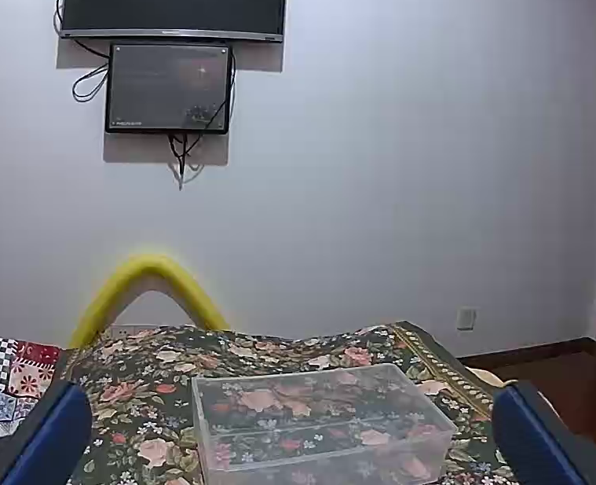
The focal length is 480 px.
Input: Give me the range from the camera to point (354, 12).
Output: 159.6 cm.
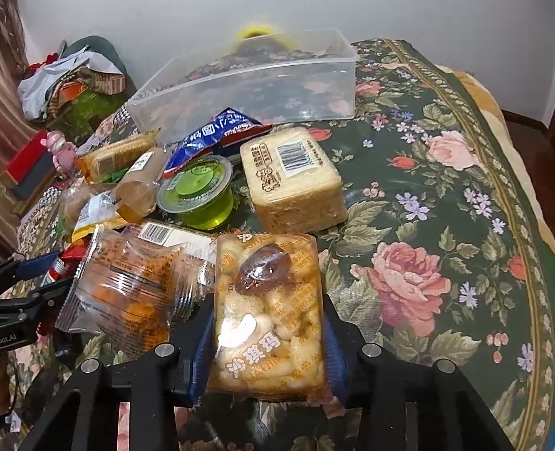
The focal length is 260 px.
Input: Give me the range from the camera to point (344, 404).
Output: 6.2 cm.
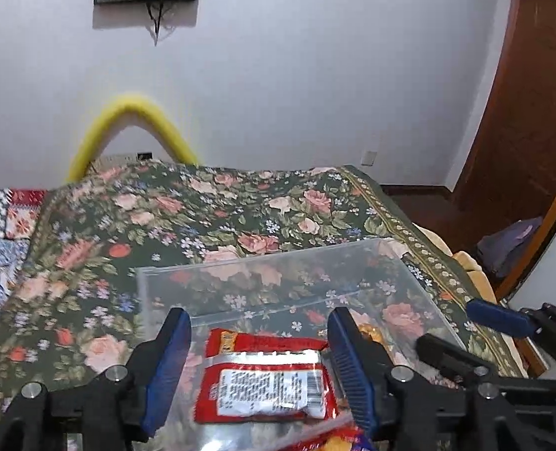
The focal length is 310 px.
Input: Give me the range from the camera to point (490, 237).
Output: 149.2 cm.
